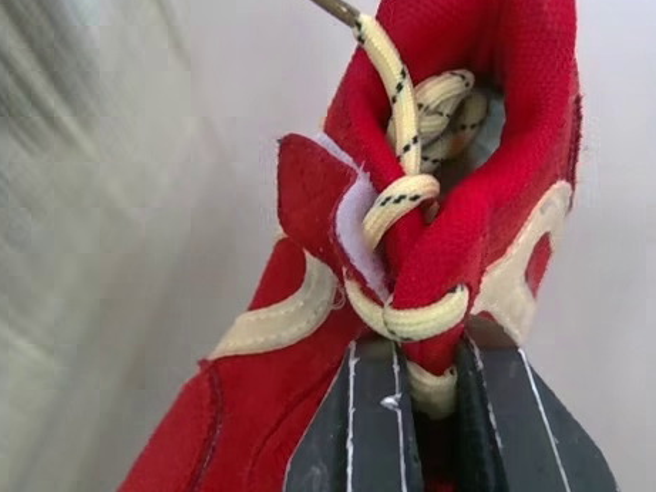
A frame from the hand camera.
The spot at x=98, y=339 — depth (millimeters)? Roughly is fine.

221 mm

Tell me the distance from the viewpoint to the spot at x=308, y=275. Use millimeters. Roughly is fine.

110 mm

Tell me how far into the scene the spot at x=345, y=121 sits, measured from the camera. Use millimeters. Roughly is fine.

99 mm

If you stretched a string from the spot at x=470, y=181 straight to the spot at x=308, y=275, how long would it be (millimeters)? Roughly is fine.

39 mm

Estimate depth: the spot at x=433, y=225. Use millimeters. Roughly is fine.

80 mm

Compute the depth of the spot at x=423, y=223 in camera coordinates. Use millimeters. Roughly is fine.

84 mm

Quick one: depth of the spot at x=475, y=248 (millimeters)? Roughly is fine.

78 mm

What's the distance between the spot at x=423, y=223 and the spot at x=475, y=248 (millimeters)? Roughly is fine.

10 mm

